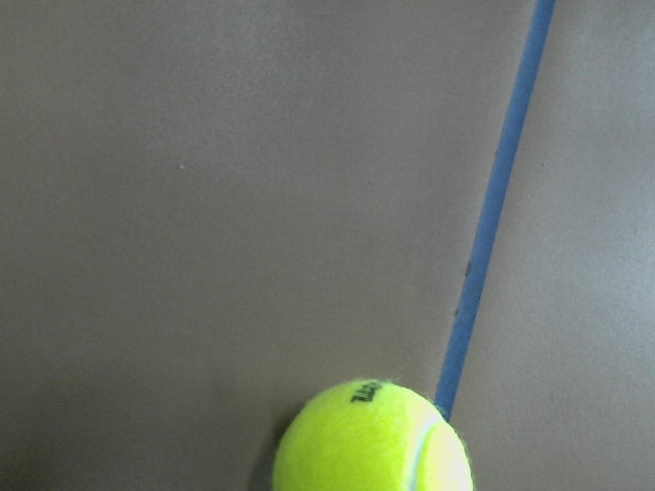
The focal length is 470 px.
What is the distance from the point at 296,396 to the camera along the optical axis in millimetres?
196

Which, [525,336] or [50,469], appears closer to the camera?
[50,469]

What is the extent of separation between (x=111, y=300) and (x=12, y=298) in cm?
3.2

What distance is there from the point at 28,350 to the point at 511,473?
0.215m

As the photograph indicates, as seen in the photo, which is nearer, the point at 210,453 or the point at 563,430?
the point at 210,453

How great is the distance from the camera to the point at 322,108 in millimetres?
199

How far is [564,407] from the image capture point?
0.771 feet

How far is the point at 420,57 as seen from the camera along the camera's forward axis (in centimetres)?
21.1

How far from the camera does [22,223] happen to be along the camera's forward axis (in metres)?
0.167

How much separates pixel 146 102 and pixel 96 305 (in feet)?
0.255

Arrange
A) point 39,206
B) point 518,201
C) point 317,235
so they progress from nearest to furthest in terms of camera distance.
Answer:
point 39,206, point 317,235, point 518,201

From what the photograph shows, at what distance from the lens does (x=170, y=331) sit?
0.181 metres

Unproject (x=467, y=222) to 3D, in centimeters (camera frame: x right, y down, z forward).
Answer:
(6.4, -1.0, 21.9)

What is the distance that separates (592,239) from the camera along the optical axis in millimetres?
240

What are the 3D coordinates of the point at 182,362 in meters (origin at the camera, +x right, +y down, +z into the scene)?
(-0.056, 0.046, 0.183)

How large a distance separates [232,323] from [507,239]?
0.133m

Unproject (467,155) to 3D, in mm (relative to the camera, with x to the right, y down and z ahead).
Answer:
(64, -41, 219)

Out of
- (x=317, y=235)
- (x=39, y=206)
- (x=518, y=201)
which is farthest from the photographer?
(x=518, y=201)

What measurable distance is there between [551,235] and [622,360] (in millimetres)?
80

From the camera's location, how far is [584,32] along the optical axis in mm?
238

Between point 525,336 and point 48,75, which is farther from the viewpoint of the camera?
point 525,336

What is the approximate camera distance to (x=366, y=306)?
0.205 m

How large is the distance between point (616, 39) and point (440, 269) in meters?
0.156
